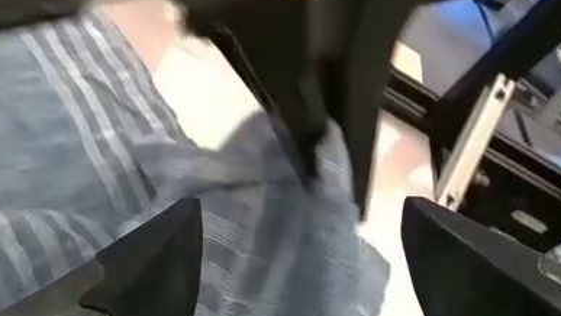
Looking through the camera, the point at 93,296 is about 62 mm away.
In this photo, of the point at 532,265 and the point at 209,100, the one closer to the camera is the point at 532,265.
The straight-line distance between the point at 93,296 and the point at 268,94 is 84 mm.
